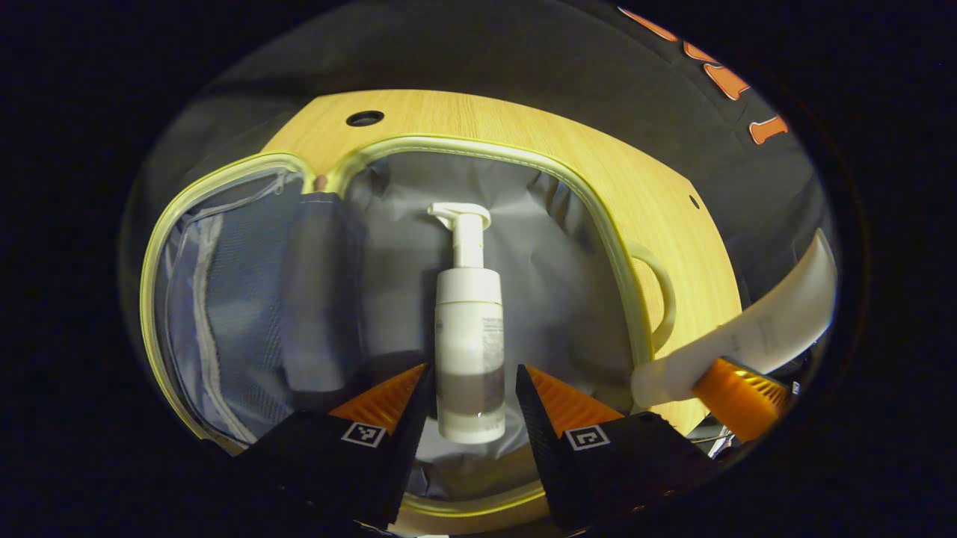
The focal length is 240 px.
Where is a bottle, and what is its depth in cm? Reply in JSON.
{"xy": [469, 323], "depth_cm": 13.3}
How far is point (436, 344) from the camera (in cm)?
13.8
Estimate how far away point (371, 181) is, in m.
0.17
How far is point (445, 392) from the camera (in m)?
0.12
